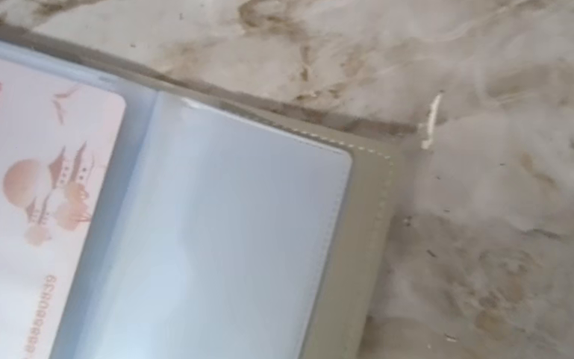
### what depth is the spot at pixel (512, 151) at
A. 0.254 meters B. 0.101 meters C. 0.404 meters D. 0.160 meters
D. 0.160 meters

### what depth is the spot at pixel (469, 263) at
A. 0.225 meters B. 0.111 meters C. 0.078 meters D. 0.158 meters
D. 0.158 meters

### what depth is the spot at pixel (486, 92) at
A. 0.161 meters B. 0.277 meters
A. 0.161 meters

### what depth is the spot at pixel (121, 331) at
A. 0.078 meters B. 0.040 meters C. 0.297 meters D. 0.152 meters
D. 0.152 meters

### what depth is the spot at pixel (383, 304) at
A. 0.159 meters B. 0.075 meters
A. 0.159 meters

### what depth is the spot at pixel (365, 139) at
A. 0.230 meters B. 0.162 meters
B. 0.162 meters

